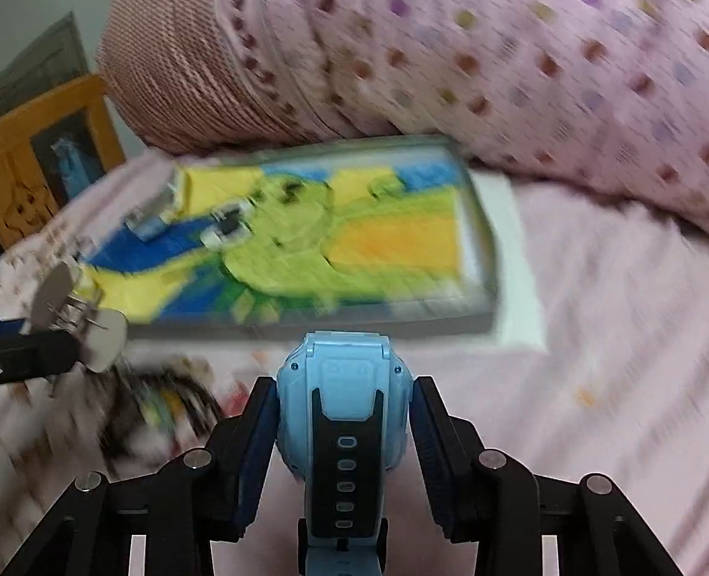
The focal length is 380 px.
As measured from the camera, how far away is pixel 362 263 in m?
0.30

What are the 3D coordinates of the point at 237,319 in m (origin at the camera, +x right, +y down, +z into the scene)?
(-0.075, 0.021, 0.235)

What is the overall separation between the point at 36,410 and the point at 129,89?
1.531 feet

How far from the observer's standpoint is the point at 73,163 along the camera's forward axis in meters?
1.27

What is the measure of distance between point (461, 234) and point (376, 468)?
0.25m

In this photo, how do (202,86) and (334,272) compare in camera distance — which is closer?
(334,272)

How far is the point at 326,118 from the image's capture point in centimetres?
42.7

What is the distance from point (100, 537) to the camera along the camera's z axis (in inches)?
1.85

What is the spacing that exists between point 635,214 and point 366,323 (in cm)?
27.9

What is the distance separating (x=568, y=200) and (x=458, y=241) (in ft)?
0.48

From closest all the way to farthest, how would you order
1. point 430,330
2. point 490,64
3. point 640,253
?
point 430,330 < point 640,253 < point 490,64

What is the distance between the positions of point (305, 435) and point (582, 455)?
0.15m

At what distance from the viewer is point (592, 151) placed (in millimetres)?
281

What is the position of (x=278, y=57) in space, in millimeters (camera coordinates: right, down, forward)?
(-80, -251, 348)

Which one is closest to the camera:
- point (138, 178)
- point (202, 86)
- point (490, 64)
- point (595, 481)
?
point (595, 481)

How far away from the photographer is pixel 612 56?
0.21 metres

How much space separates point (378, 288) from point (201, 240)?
0.20m

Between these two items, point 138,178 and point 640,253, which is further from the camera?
point 138,178

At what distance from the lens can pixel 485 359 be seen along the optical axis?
0.22m

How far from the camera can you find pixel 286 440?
4.14 inches

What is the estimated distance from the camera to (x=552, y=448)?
0.17 meters

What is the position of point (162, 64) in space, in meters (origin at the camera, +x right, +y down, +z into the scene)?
(-0.250, -0.295, 0.384)

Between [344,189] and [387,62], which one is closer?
[387,62]
